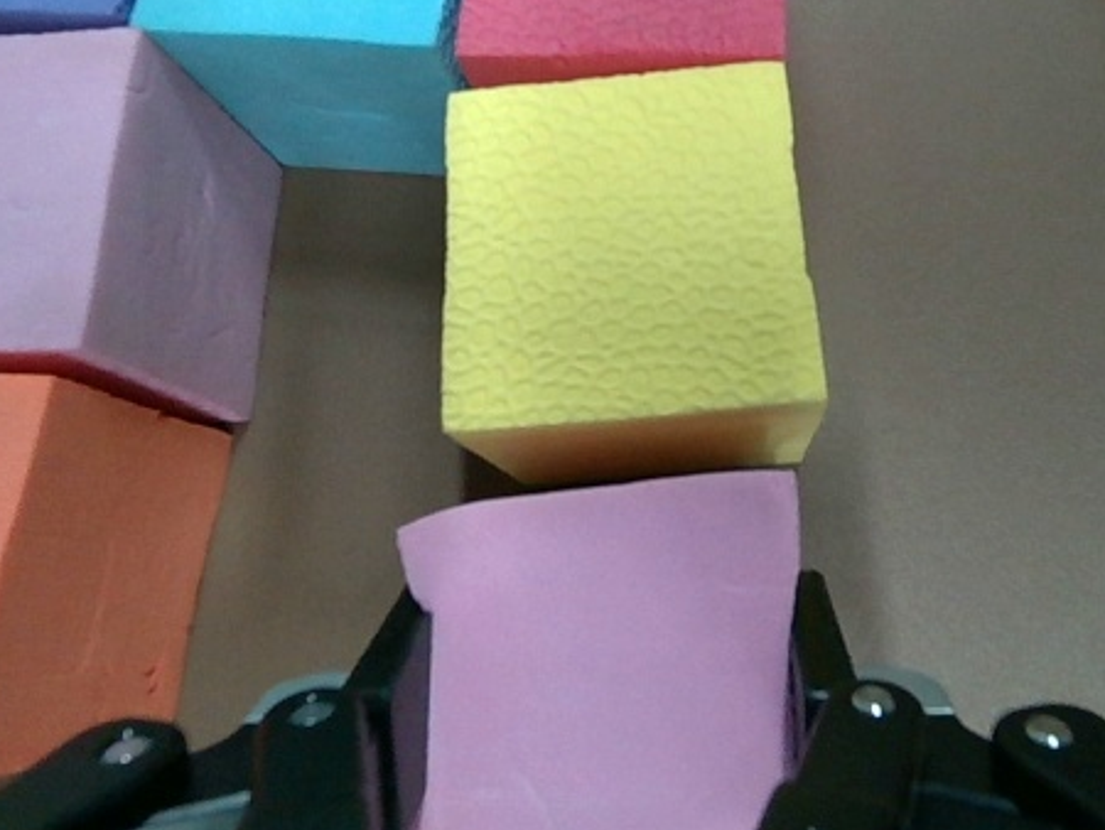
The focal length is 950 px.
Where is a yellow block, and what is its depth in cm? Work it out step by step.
Location: (629, 286)
Edge pixels: (447, 290), (804, 261)
Size in pixels = sqrt((804 - 447)^2 + (290 - 261)^2) = 358 px
Actual size ≈ 5.7 cm
Depth = focal length * actual size / size in pixels = 950 * 5.7 / 358 = 15.1 cm
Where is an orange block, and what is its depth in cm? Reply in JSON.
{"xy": [50, 502], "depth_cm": 15.5}
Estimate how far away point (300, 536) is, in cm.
20.2
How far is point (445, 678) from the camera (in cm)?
13.1
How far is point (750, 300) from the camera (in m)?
0.148
